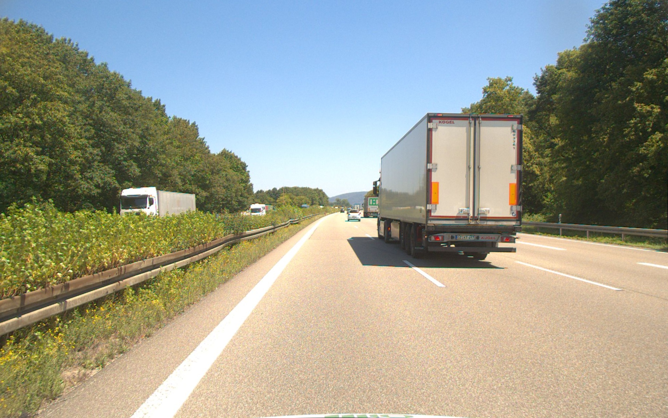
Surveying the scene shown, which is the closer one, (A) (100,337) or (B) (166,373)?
(B) (166,373)

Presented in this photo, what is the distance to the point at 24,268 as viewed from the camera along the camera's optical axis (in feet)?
16.7

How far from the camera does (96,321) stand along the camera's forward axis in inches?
248

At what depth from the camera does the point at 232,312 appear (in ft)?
27.1

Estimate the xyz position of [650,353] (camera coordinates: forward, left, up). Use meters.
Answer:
(6.11, -3.39, -1.53)

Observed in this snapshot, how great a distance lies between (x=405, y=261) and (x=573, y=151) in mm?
36059

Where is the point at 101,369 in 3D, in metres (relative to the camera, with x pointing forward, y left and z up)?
(5.46, 2.31, -1.51)

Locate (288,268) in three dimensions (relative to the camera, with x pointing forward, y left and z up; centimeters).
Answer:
(1462, 132, -155)

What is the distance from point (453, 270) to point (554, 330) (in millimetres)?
7220

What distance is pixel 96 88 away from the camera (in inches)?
2738

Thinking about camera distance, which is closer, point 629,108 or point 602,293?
point 602,293

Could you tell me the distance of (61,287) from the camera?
579 centimetres

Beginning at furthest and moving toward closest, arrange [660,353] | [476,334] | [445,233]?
[445,233] > [476,334] > [660,353]

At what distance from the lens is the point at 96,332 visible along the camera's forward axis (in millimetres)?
6232

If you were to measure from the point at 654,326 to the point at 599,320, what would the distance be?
0.68 metres

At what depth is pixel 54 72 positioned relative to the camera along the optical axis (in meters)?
60.3

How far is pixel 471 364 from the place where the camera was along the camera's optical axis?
5.63 m

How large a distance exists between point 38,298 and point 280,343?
8.32 feet

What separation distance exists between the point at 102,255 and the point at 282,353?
2.46 metres

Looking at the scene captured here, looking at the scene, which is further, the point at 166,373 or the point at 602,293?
the point at 602,293

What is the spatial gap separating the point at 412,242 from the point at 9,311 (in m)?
15.0

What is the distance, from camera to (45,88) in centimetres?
5603

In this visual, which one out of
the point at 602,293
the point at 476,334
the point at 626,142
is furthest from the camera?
the point at 626,142
